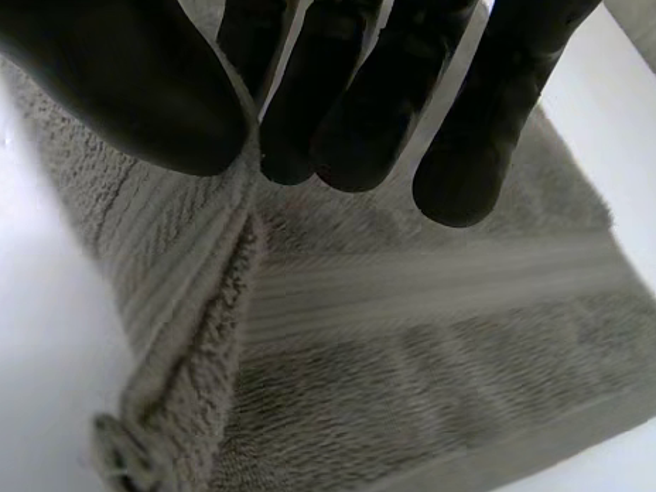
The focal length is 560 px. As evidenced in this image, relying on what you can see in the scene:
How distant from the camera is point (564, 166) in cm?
41.0

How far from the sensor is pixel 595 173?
428mm

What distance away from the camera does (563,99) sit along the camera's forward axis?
460mm

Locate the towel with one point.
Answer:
[399,359]

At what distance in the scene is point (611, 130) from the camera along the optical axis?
0.48 m

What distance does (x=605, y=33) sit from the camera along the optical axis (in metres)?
0.59

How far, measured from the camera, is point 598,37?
572 mm

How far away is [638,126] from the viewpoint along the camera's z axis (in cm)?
51.0
